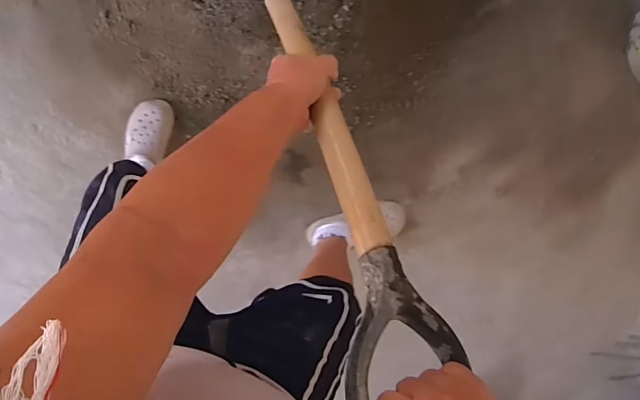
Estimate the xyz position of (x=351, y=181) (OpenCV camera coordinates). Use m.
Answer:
(0.032, -0.018, 0.440)

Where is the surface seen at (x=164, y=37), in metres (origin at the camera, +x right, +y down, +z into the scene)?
(-0.361, -0.385, 0.935)

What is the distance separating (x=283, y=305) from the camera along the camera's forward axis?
2.314 ft

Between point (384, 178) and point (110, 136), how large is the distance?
769mm

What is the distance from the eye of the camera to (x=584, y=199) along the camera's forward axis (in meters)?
1.310

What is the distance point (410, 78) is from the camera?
1.072 m

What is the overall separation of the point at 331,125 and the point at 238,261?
0.866m

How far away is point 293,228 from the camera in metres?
1.212

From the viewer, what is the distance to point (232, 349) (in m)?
0.563

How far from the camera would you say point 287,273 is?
4.290 feet

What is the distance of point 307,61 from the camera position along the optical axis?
0.471 m

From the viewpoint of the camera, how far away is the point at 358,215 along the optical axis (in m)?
0.421

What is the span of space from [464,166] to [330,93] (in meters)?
0.831

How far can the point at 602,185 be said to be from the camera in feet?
4.267

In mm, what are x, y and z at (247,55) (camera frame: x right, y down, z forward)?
(-158, -323, 929)
